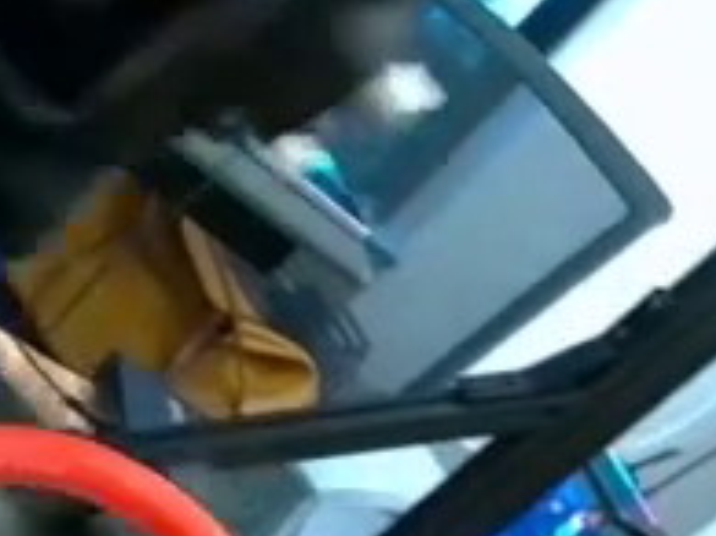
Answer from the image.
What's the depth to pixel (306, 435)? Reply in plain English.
59.1 cm.
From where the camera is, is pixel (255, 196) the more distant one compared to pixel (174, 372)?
Nope
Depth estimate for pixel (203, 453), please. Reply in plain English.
Close to 58.2 cm.
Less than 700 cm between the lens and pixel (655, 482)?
Yep
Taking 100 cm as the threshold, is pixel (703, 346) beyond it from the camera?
Nope
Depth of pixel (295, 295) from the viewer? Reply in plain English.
I'd say 144.5 cm.
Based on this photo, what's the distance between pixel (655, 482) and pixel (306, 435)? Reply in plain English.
301.0 cm
